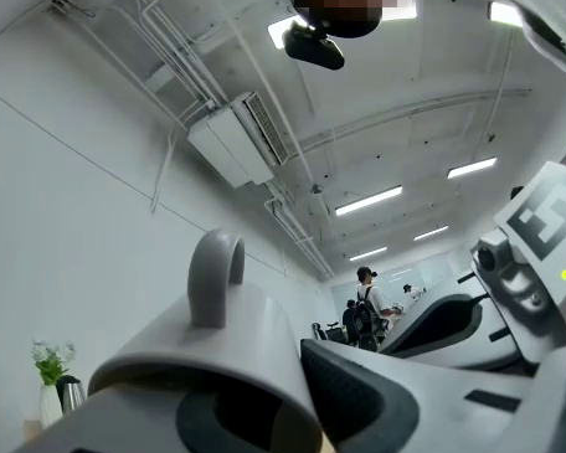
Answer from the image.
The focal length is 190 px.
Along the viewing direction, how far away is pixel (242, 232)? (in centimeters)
251 cm
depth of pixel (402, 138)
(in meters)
2.82 m
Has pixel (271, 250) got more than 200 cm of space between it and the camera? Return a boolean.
true
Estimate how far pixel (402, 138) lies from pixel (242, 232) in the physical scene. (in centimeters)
308 cm
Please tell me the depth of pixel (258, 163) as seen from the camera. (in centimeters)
209 cm
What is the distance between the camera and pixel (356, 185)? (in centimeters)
373 cm
